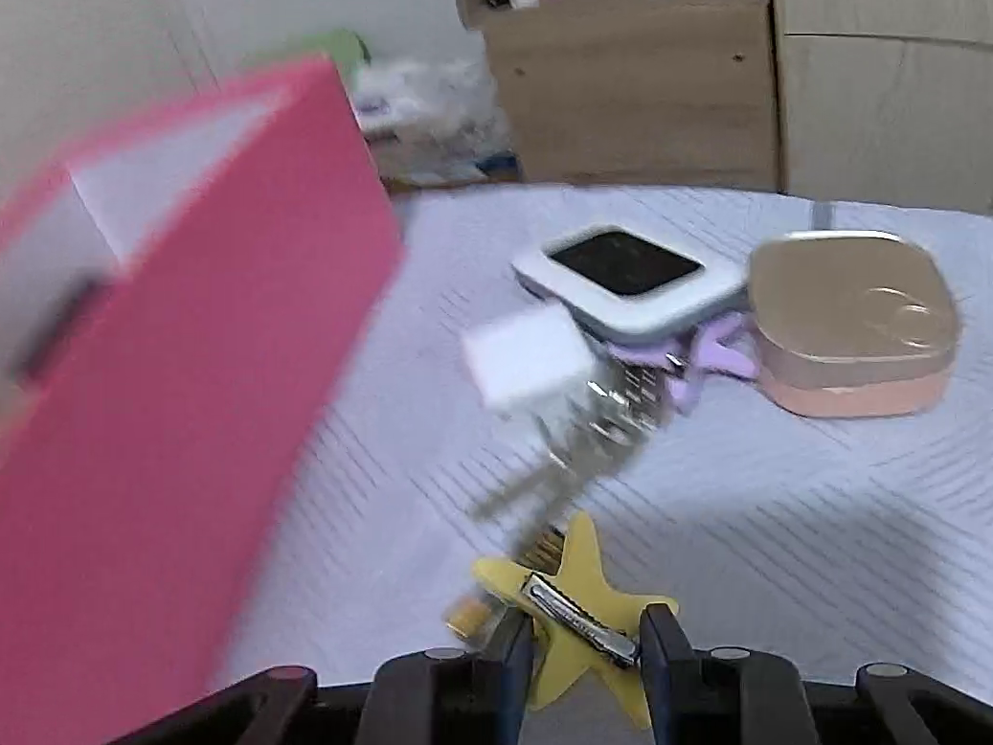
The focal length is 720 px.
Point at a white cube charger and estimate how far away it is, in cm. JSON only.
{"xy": [522, 362], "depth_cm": 23.7}
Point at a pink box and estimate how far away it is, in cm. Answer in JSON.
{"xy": [144, 415], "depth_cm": 18.9}
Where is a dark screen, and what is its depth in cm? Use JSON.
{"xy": [627, 276], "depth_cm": 25.8}
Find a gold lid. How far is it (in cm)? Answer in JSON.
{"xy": [852, 328], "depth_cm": 21.0}
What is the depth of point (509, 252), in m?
0.312
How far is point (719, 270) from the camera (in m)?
0.251
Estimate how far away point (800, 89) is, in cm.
93.0
